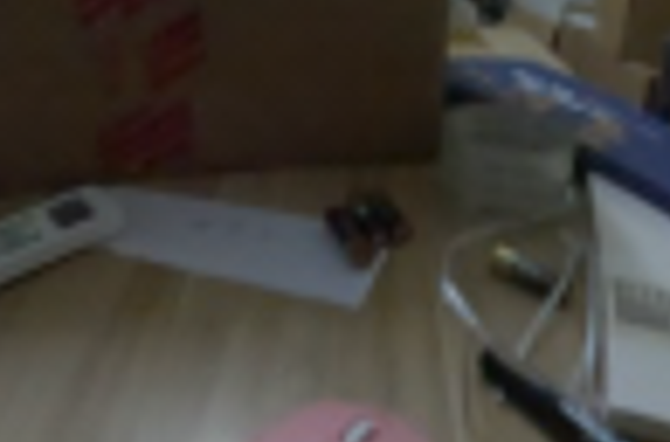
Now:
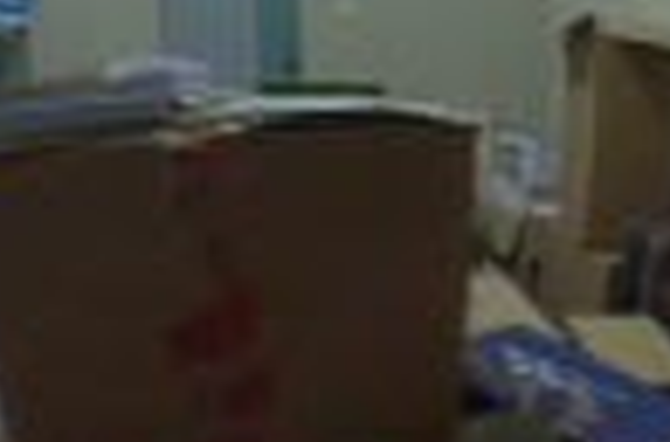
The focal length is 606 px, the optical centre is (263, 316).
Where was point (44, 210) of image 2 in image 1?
out of view
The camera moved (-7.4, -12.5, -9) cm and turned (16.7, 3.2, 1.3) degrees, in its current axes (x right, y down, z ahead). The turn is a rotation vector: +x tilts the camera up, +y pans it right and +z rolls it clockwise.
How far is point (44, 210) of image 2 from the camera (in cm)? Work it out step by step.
Same point in image 1: out of view, so can't triangulate
Depth by eye ≈ 42.8 cm
